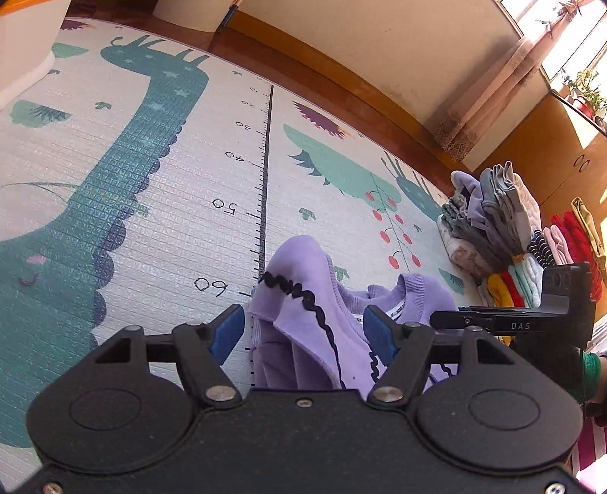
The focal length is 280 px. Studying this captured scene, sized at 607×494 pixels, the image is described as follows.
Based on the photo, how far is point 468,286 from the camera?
1.867 ft

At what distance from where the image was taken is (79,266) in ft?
0.543

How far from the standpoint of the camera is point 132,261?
198 mm

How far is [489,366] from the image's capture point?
6.2cm

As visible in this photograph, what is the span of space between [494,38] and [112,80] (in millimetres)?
1770

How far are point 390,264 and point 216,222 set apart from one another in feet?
0.890

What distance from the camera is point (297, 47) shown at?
1.103 m

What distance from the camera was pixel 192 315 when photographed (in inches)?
8.02

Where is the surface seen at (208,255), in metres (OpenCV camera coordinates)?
(-0.088, 0.009, 0.247)

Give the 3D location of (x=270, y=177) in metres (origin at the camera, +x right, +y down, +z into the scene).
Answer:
(-0.047, -0.093, 0.380)

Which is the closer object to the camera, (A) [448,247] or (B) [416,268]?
(B) [416,268]

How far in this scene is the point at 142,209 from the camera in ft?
0.758

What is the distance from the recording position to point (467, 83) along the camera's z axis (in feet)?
3.964

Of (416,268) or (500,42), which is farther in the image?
(500,42)

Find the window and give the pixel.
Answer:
(569, 34)

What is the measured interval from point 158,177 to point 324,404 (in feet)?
0.928

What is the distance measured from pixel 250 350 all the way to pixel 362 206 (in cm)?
34.7

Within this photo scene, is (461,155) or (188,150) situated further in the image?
(461,155)
